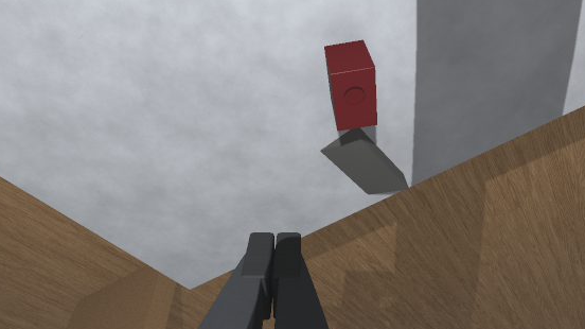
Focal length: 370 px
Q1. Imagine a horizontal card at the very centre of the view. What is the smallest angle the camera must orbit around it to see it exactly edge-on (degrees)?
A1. roughly 50 deg

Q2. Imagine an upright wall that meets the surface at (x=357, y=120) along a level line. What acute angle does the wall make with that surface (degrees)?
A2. roughly 90 deg

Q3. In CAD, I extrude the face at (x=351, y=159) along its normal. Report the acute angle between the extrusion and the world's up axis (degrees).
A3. roughly 27 deg

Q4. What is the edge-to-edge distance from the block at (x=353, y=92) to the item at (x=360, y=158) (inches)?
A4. roughly 1.6 inches

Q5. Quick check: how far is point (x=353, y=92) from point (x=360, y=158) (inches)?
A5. roughly 4.9 inches

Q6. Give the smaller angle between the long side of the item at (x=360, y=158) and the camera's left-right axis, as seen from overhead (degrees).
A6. roughly 48 deg

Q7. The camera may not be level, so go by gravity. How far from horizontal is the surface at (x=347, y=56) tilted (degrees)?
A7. roughly 90 deg

